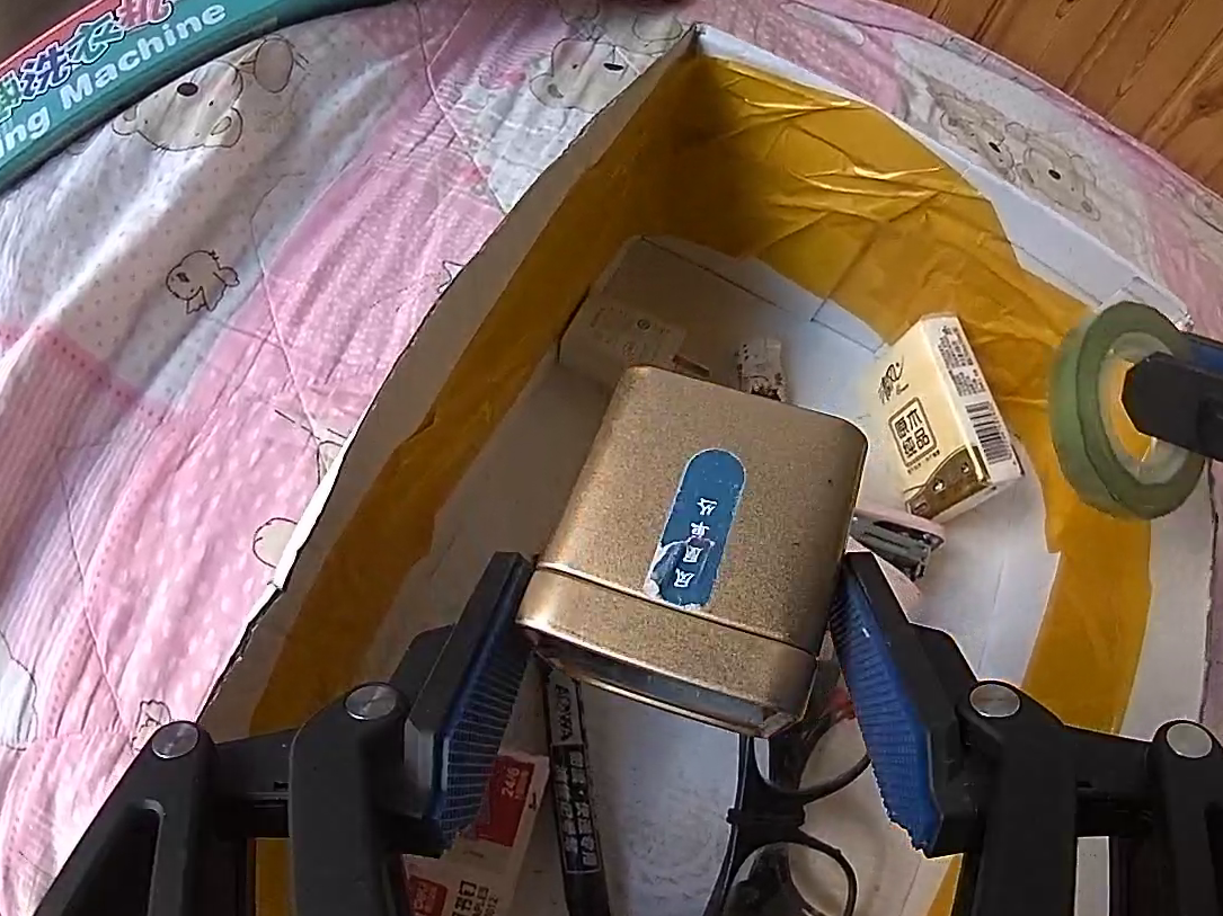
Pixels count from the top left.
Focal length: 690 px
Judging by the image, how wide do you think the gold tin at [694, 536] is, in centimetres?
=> 4.4 centimetres.
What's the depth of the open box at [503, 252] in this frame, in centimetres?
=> 17.1 centimetres.
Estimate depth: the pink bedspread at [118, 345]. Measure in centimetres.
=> 22.4 centimetres.
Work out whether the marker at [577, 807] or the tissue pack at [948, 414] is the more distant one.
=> The tissue pack.
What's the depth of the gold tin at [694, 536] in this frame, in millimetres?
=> 107 millimetres.
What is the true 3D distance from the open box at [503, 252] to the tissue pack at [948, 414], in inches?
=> 7.0 inches.
